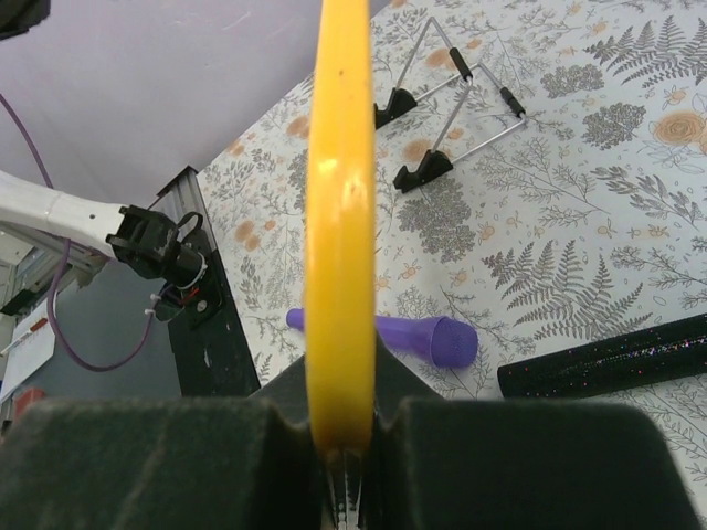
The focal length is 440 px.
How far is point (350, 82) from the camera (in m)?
0.067
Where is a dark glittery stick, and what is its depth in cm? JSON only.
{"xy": [664, 352], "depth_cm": 30.7}
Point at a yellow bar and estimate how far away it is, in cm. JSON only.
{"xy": [339, 248], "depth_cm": 6.0}
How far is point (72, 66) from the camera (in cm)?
71.5
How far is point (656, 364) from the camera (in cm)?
30.9
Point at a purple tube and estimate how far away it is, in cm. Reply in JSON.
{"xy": [443, 341], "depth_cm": 38.8}
